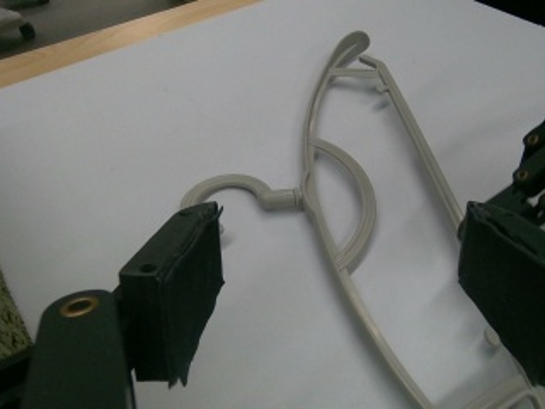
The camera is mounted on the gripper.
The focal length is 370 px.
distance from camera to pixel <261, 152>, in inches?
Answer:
12.0
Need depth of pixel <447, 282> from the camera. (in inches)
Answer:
8.9
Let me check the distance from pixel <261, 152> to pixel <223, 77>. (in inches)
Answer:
4.6
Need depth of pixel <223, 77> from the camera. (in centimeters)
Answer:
37.4
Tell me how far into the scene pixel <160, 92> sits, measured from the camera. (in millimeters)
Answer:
358
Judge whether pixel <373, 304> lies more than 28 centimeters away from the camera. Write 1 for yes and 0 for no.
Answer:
0
